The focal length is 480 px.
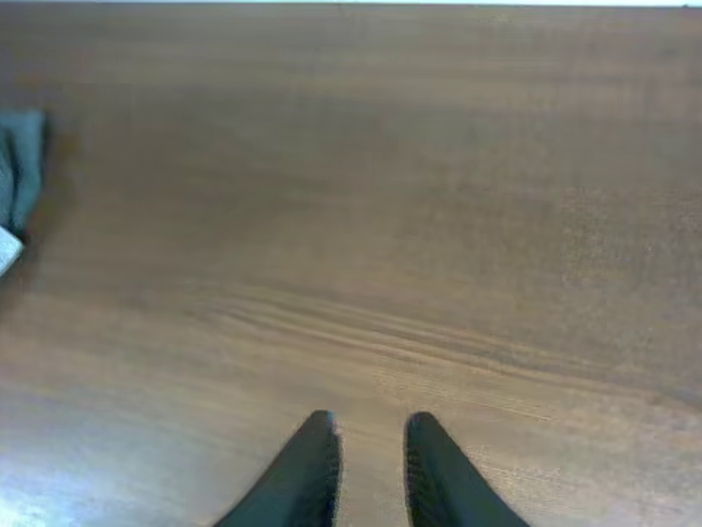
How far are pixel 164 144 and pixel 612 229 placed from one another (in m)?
0.488

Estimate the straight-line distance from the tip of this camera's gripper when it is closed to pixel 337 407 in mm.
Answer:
330

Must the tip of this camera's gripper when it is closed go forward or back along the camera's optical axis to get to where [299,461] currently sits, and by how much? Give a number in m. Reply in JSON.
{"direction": "back", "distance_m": 0.020}

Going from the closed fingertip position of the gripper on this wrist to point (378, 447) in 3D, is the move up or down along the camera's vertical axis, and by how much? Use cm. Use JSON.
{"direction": "down", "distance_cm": 11.8}

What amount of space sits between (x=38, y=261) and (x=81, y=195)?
8.7 cm

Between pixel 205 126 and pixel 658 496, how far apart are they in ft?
1.843

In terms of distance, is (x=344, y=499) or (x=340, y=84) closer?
(x=344, y=499)

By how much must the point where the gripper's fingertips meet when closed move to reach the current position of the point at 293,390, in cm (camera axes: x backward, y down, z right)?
(-33.0, 7.8, -5.4)

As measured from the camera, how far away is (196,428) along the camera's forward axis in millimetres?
430

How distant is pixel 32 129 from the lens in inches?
22.54

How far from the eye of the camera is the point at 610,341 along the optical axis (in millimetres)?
384

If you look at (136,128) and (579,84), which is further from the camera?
(136,128)

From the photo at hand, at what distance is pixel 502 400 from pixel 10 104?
2.327 feet

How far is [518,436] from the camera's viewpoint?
14.68 inches

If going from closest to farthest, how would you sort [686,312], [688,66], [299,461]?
1. [299,461]
2. [686,312]
3. [688,66]

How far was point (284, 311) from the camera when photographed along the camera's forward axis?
1.492 feet

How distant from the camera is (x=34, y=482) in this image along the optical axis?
0.444 m

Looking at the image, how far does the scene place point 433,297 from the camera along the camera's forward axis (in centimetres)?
42.9

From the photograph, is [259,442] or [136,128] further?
[136,128]

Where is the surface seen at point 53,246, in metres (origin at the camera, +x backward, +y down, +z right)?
(-0.540, -0.019, -0.332)

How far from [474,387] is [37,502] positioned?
0.405 metres

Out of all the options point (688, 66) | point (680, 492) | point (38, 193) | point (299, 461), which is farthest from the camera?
point (38, 193)

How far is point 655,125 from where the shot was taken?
0.445m

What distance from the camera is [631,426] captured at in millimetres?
359

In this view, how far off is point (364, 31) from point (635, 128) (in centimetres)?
31.9

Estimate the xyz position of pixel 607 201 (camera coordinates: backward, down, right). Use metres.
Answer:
(-0.428, -0.057, 0.237)

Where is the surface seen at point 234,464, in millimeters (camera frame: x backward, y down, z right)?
(-412, 173, -100)
